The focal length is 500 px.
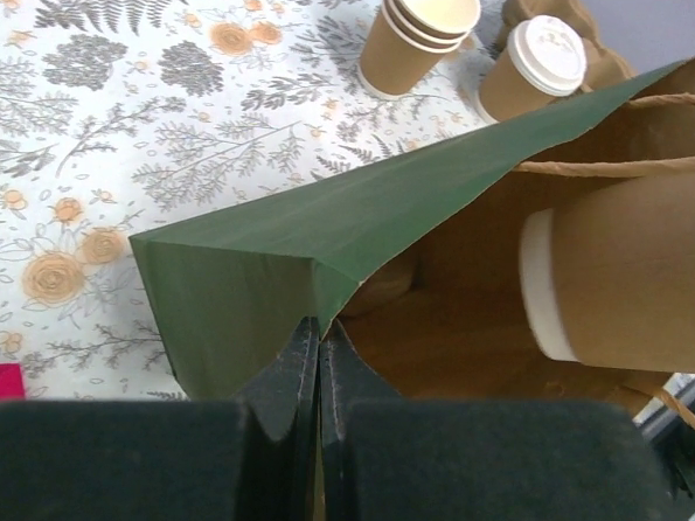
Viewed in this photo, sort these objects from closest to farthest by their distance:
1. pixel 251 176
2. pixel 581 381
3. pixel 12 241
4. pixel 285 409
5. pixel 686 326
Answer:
pixel 285 409
pixel 686 326
pixel 581 381
pixel 12 241
pixel 251 176

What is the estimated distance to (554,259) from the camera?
0.18 metres

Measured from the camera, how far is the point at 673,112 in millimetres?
220

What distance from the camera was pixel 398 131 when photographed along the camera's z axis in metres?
0.53

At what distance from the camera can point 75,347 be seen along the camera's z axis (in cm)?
34.5

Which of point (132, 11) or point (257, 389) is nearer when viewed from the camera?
point (257, 389)

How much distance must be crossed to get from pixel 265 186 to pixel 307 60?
0.534ft

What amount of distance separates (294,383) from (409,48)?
0.43 metres

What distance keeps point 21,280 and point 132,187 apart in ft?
0.35

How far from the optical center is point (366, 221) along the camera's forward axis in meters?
0.15

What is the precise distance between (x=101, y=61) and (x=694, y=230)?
17.93 inches

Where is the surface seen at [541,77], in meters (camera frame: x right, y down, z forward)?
(0.193, -0.183, 0.505)

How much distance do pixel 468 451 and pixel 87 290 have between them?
385 mm

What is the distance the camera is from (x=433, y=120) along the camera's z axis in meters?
0.56

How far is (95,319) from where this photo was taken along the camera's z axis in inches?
14.03

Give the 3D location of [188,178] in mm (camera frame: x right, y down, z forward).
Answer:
(-136, -70, 424)

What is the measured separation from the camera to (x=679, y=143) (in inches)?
8.68

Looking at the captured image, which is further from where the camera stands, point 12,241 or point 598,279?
point 12,241

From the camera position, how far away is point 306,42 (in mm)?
529

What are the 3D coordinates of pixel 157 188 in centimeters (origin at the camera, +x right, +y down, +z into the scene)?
(-15.8, -6.0, 40.9)

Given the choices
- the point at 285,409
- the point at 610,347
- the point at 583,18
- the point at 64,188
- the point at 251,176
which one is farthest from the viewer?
the point at 583,18

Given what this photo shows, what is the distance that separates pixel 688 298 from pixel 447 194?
8.0cm

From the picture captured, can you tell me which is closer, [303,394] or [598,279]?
[303,394]
